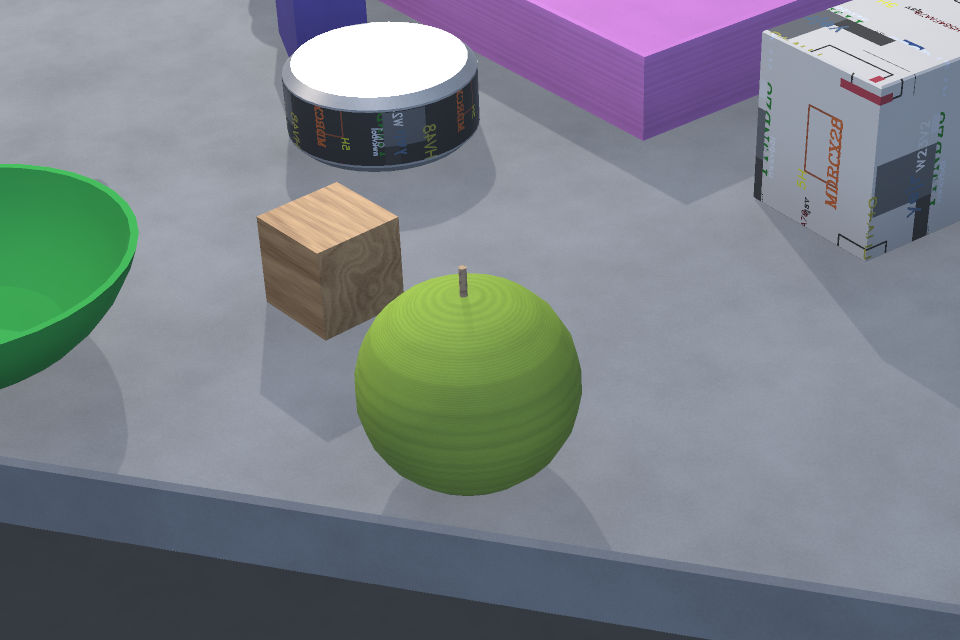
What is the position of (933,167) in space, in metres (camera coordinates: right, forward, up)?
(0.173, 0.688, 0.058)

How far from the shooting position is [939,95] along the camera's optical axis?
671 mm

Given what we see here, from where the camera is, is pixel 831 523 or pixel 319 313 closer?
pixel 831 523

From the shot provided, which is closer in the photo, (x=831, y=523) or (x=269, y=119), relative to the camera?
(x=831, y=523)

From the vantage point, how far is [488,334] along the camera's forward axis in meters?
0.545

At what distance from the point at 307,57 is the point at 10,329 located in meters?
0.193

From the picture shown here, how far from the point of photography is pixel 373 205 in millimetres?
667

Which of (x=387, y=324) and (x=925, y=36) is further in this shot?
(x=925, y=36)

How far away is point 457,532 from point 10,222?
241mm

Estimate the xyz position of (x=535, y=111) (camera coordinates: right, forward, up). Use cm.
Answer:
(2.5, 80.9, 9.4)

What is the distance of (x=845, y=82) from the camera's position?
665mm

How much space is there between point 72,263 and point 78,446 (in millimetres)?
99

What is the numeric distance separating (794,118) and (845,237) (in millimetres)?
50

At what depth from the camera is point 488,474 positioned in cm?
55.2

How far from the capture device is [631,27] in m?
0.874

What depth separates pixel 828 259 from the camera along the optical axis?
0.694m

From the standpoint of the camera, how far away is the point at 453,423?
0.541 meters
